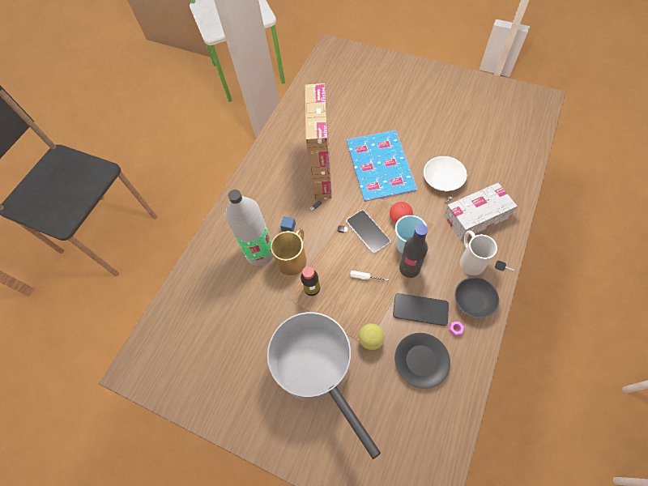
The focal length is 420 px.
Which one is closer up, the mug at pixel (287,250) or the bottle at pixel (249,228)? The bottle
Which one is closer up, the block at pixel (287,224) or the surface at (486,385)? The surface at (486,385)
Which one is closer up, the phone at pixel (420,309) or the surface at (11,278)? The phone at pixel (420,309)
